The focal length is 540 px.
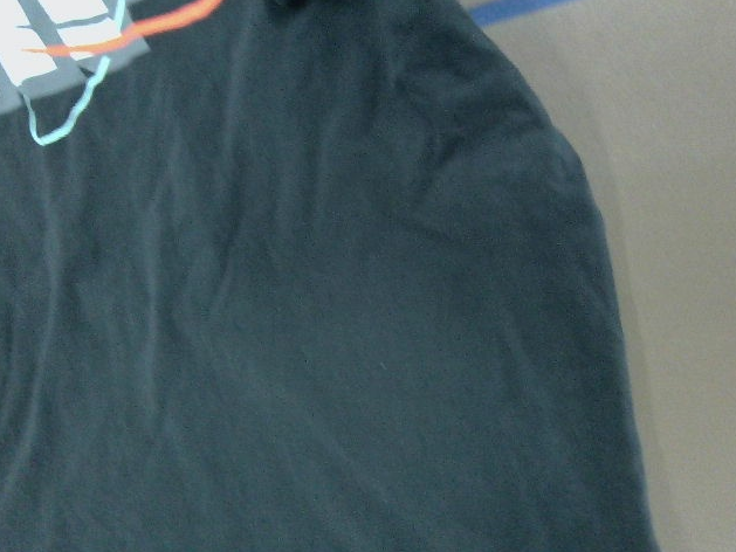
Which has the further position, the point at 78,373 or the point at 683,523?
the point at 78,373

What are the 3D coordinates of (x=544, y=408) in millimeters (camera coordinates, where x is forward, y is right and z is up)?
(236, 77, -58)

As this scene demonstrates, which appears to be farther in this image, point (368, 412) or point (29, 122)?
point (29, 122)

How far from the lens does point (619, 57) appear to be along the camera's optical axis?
22.0 centimetres

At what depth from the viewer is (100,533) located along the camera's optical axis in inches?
12.96

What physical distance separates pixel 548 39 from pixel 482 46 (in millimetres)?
27

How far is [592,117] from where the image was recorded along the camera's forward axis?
0.737 feet

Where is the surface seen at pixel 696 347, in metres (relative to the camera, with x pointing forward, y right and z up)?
(0.217, 0.132, -0.029)

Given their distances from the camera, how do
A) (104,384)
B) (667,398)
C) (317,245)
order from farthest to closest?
(104,384)
(317,245)
(667,398)

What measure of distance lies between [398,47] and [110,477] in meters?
0.290

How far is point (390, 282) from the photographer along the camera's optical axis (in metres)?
0.259

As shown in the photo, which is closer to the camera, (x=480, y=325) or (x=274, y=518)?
(x=480, y=325)

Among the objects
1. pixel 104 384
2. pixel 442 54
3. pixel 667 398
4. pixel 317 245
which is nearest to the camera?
pixel 667 398

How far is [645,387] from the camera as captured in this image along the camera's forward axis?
0.737 feet

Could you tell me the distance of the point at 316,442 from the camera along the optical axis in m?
0.272

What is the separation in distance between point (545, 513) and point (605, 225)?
0.128 m

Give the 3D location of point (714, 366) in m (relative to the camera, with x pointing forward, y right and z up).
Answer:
(0.215, 0.138, -0.036)

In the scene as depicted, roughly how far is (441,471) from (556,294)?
0.320ft

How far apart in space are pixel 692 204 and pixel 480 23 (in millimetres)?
117

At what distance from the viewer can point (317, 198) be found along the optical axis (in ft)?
0.882

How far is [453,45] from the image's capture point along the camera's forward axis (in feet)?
0.789

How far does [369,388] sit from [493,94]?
0.482ft

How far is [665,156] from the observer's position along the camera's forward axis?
0.710 feet
